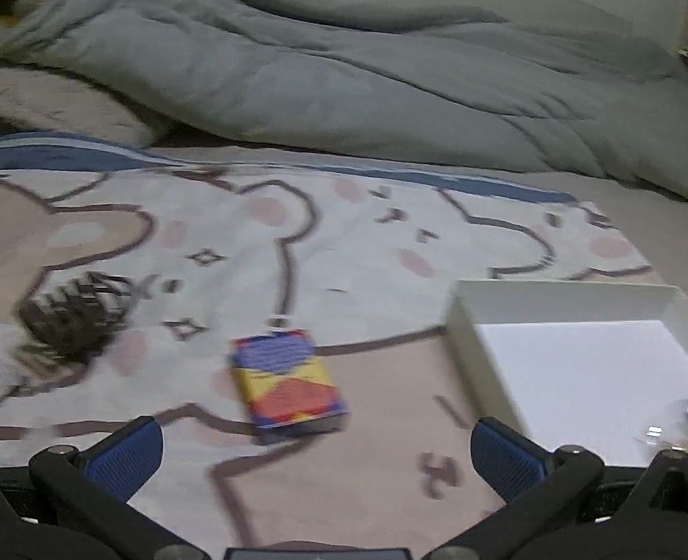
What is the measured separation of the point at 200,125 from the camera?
0.69 metres

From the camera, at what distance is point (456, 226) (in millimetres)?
562

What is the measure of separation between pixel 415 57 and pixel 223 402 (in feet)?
2.38

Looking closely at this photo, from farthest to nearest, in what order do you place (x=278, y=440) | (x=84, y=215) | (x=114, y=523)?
(x=84, y=215) → (x=278, y=440) → (x=114, y=523)

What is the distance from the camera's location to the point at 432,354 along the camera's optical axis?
0.39 m

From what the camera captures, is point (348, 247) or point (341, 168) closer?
point (348, 247)

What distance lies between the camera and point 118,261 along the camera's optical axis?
43.3 cm

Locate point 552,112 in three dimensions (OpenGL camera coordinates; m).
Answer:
(0.402, 0.324, -0.799)

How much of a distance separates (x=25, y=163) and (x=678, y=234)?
3.611 feet

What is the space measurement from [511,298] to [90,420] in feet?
1.21

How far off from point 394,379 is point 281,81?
551mm

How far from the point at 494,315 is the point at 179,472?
306mm

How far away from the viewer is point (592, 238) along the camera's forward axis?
0.60m

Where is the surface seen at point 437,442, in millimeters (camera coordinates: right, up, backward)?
(68, -114, -315)

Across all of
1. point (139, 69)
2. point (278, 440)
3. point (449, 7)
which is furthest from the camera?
point (449, 7)

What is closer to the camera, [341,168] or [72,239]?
[72,239]

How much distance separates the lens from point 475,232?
563 millimetres

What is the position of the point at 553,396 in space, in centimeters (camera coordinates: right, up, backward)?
(18.0, -9.7, -36.4)

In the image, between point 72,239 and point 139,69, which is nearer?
point 72,239

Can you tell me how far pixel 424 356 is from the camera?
0.39 metres

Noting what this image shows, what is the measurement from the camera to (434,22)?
0.99m

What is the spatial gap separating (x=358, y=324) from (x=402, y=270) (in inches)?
3.97

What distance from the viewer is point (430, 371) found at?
374 mm
